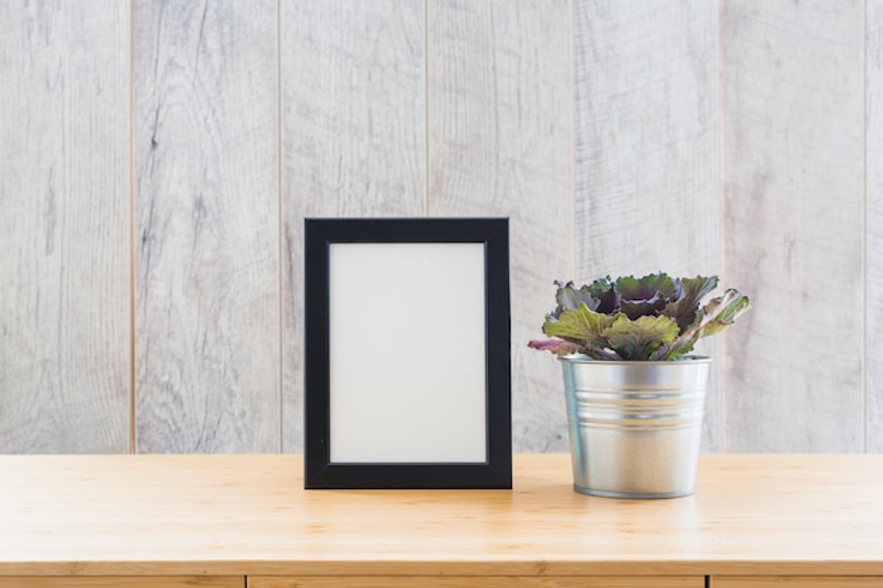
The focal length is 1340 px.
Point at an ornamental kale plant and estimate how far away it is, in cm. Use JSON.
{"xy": [638, 317], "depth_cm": 102.0}
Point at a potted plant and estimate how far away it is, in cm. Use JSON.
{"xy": [636, 377], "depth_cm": 100.8}
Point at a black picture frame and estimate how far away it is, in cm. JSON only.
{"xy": [384, 367], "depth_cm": 107.8}
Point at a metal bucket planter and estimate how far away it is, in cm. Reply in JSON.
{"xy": [635, 425], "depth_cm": 101.1}
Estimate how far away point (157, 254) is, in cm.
136.2
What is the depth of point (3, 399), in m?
1.362
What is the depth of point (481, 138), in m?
1.363
